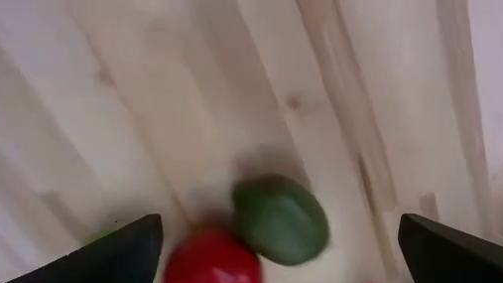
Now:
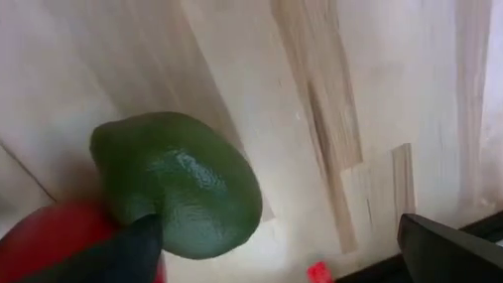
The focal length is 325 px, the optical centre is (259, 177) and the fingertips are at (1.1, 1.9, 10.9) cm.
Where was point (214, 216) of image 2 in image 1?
[302, 237]
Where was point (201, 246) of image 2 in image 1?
[292, 257]
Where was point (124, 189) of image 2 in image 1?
[252, 221]
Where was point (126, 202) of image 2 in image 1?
[252, 228]
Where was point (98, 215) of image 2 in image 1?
[231, 238]
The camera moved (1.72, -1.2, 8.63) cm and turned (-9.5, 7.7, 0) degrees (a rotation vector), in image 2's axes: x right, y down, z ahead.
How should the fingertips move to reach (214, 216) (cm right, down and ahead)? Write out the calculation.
In image 1: (302, 237)
Lens distortion: small
Corrected for the turn = (302, 237) rotated by (9.5, -7.7, 0) degrees = (258, 182)
Parallax in x = 258 - 214 = 44 px
Pixels from centre = 258 - 259 = -1 px
Depth = (focal length * move right - pixels from centre * move ahead) / parallax = (325 * 1.72 - (-1) * 8.63) / 44 = (559 - (-8.63)) / 44 = 567.63 / 44 = 12.9 cm
Right of the camera = (x - centre x) * depth / focal length = (214 - 259) * 12.9 / 325 = -1.8 cm
Down from the camera = (y - centre y) * depth / focal length = (216 - 177) * 12.9 / 325 = 1.5 cm
Offset = (right, down, depth) - fingertips = (-1.8, 1.5, 12.9) - (1.1, 1.9, 10.9) = (-2.9, -0.4, 2.0) cm
Between the fingers? no
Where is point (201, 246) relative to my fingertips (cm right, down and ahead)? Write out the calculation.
In image 1: (292, 257)
Lens distortion: small
Corrected for the turn = (292, 257) rotated by (9.5, -7.7, 0) degrees = (248, 201)
Parallax in x = 248 - 201 = 47 px
Pixels from centre = 248 - 259 = -11 px
Depth = (focal length * move right - pixels from centre * move ahead) / parallax = (325 * 1.72 - (-11) * 8.63) / 47 = (559 - (-94.93)) / 47 = 653.93 / 47 = 13.9 cm
Right of the camera = (x - centre x) * depth / focal length = (201 - 259) * 13.9 / 325 = -2.5 cm
Down from the camera = (y - centre y) * depth / focal length = (246 - 177) * 13.9 / 325 = 3.0 cm
Offset = (right, down, depth) - fingertips = (-2.5, 3.0, 13.9) - (1.1, 1.9, 10.9) = (-3.6, 1.1, 3.0) cm
Between the fingers? no
